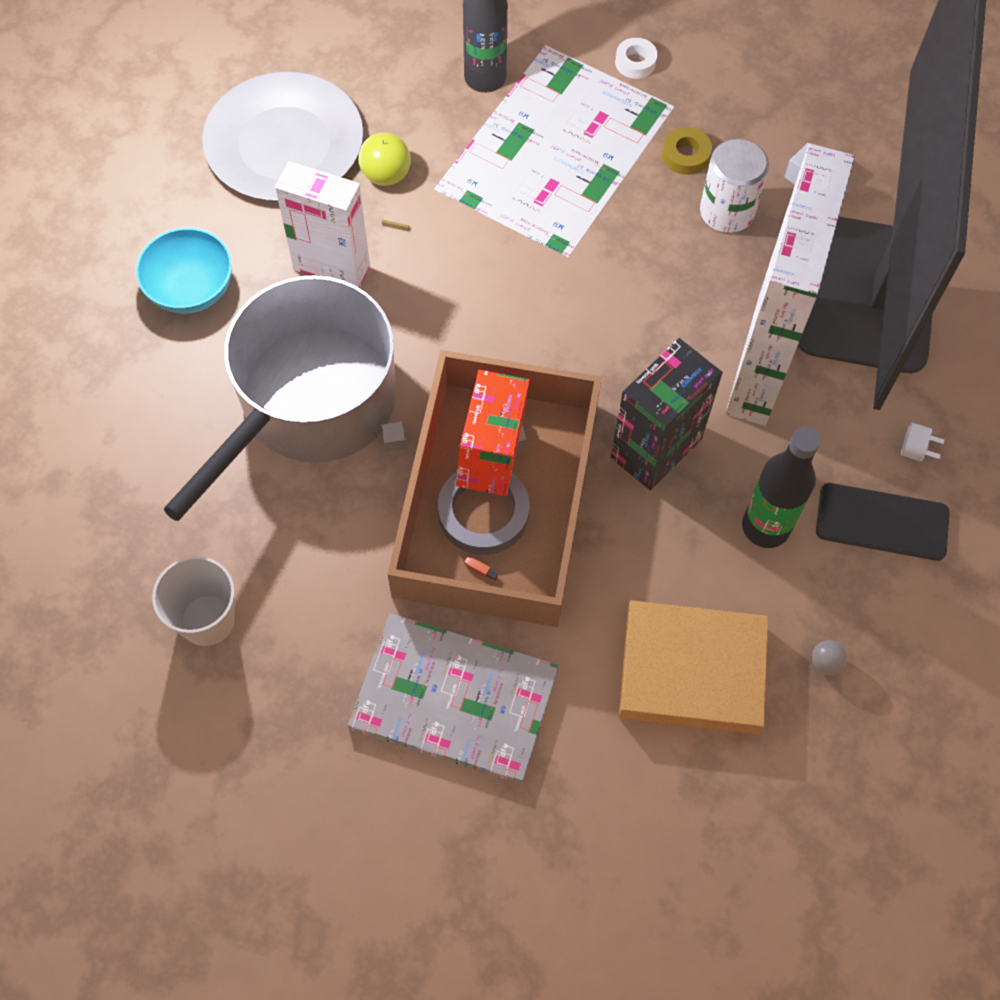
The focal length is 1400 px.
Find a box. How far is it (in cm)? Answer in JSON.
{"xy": [790, 282], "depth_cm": 148.1}
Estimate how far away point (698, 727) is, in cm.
159.0
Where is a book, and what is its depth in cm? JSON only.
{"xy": [454, 698], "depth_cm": 158.4}
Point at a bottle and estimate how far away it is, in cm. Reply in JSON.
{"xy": [782, 491], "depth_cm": 155.0}
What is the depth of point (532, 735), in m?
1.567
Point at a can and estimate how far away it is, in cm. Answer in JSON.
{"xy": [734, 185], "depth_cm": 177.6}
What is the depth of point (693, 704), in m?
1.566
